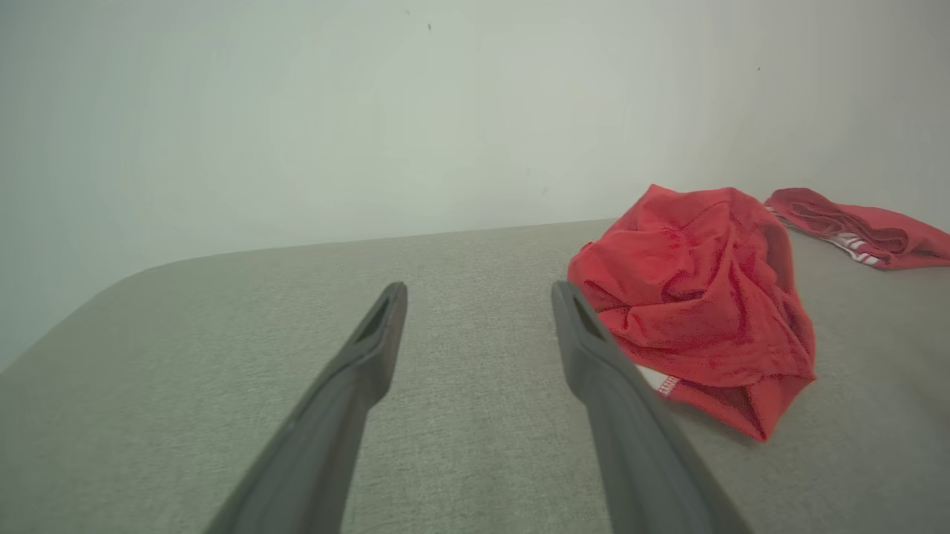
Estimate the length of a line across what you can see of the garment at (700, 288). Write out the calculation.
Real size: about 15.7 cm
Edge pixels: (630, 209), (796, 394)
Size in pixels = sqrt((796 - 630)^2 + (394 - 209)^2) = 249 px
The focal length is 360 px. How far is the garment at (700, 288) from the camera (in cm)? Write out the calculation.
Depth = focal length * real size / size in pixels = 360 * 15.7 / 249 = 22.7 cm
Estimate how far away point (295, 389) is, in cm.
23.7
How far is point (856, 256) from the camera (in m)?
0.385
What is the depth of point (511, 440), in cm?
20.9
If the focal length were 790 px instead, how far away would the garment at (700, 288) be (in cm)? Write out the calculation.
Depth = focal length * real size / size in pixels = 790 * 15.7 / 249 = 49.8 cm
